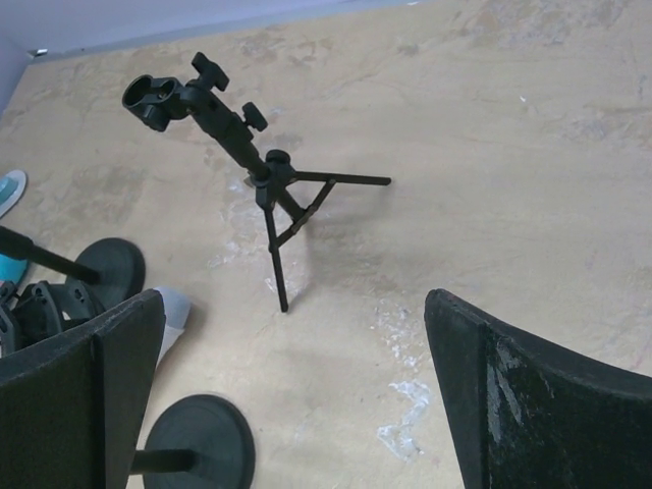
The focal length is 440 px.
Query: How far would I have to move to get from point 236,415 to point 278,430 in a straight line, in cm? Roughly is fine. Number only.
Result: 4
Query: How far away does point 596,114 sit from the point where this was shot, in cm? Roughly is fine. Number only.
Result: 39
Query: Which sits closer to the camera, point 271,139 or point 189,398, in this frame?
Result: point 189,398
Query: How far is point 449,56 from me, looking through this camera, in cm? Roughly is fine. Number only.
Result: 46
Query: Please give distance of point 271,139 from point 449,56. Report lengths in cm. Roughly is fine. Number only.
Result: 20
